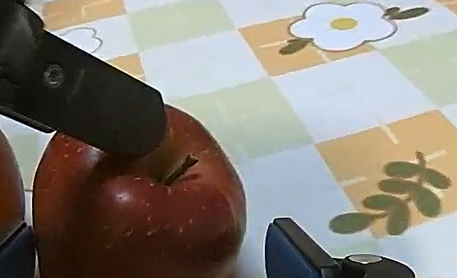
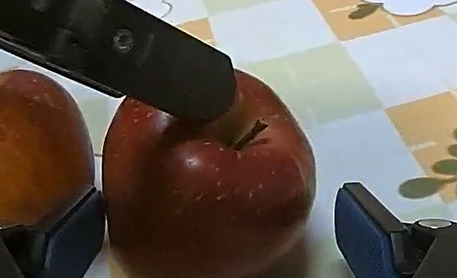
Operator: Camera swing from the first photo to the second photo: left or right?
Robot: left
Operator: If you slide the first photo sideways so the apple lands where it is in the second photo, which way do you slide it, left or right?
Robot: right
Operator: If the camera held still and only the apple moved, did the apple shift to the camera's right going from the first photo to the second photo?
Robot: yes
